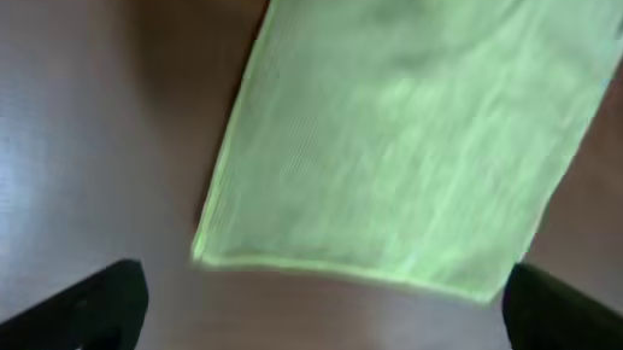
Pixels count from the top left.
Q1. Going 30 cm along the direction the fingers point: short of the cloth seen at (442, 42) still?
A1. no

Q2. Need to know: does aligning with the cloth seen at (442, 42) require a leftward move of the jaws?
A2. no

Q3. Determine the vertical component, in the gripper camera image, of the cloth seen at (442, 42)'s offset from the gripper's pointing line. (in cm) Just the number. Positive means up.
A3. +2.0

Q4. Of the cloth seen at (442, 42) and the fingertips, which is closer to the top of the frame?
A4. the cloth seen at (442, 42)

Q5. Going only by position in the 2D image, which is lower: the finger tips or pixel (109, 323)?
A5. pixel (109, 323)

